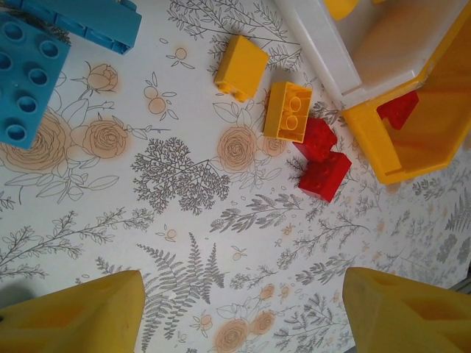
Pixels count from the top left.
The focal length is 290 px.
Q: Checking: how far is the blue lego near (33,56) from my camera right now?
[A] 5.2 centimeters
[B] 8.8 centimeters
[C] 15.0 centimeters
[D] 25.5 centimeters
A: [C]
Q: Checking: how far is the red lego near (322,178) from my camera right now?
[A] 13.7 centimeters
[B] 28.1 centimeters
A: [B]
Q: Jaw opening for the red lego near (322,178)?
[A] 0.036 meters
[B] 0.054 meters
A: [A]
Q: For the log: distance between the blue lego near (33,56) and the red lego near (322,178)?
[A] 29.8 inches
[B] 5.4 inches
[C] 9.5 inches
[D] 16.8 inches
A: [C]
